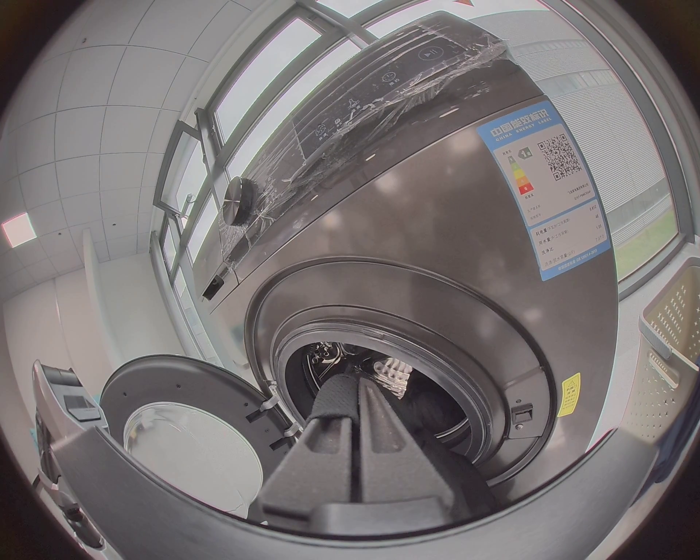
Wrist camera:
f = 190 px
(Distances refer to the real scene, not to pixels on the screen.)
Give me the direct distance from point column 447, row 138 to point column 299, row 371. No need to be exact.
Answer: 37 cm
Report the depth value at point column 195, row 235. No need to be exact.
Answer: 182 cm
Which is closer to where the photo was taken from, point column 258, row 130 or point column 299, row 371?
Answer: Point column 299, row 371
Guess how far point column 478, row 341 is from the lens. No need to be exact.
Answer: 13 cm
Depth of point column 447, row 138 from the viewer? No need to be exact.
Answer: 10 cm
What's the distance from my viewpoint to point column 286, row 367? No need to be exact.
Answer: 27 cm
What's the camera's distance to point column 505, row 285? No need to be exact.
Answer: 11 cm
